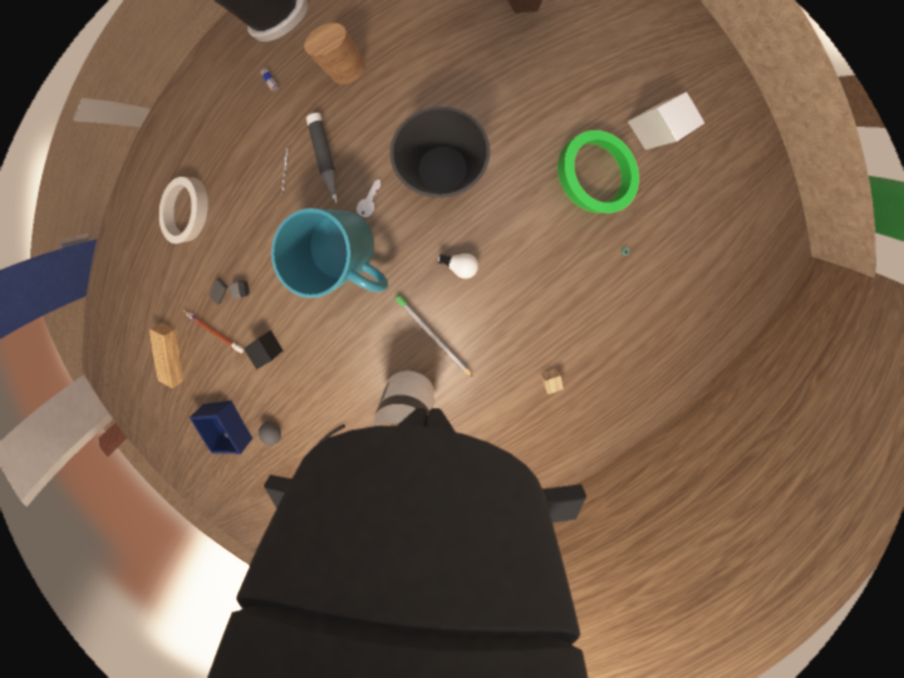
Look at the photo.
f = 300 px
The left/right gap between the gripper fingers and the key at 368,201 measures 85 mm left.
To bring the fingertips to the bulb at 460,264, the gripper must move 17 mm right, 31 mm up and 220 mm forward.
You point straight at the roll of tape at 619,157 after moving 208 mm right and 172 mm up.
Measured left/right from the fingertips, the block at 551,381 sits 137 mm right.
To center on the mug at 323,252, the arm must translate left.
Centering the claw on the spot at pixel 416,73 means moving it 33 mm left and 265 mm up.
